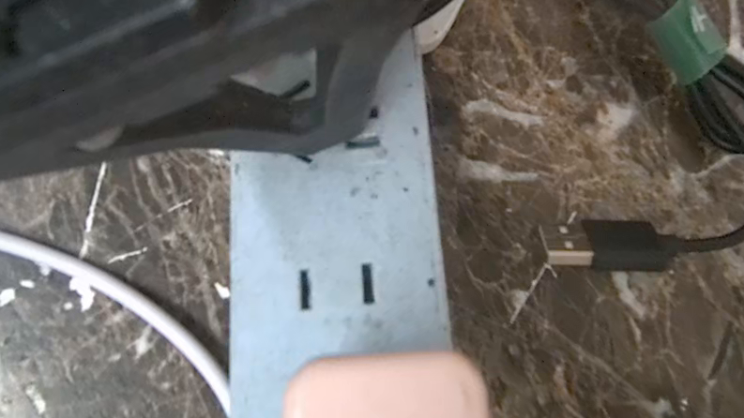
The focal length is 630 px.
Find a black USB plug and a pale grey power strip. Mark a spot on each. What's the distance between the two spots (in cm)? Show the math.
Black USB plug: at (609, 246), depth ≈ 16.9 cm
Pale grey power strip: at (334, 219), depth ≈ 12.7 cm
Difference in the image plane ≈ 7.0 cm
Depth difference = 16.9 - 12.7 = 4.2 cm
Distance = √(difference in the image plane² + depth difference²) = √(7.0² + 4.2²) = 8.2 cm
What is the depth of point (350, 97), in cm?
11.0
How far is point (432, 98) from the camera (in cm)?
18.0
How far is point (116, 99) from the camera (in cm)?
6.5
